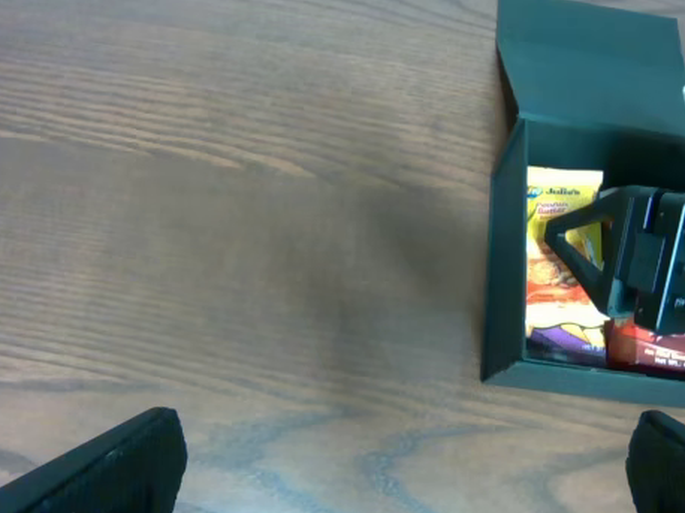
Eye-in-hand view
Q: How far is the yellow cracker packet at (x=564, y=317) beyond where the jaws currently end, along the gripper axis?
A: The yellow cracker packet at (x=564, y=317) is 21.9 centimeters ahead.
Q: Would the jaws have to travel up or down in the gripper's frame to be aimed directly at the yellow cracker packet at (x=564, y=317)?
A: In gripper coordinates, pointing straight at the yellow cracker packet at (x=564, y=317) requires the gripper to move down.
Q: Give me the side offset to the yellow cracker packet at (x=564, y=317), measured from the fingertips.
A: Around 11.3 centimeters right.
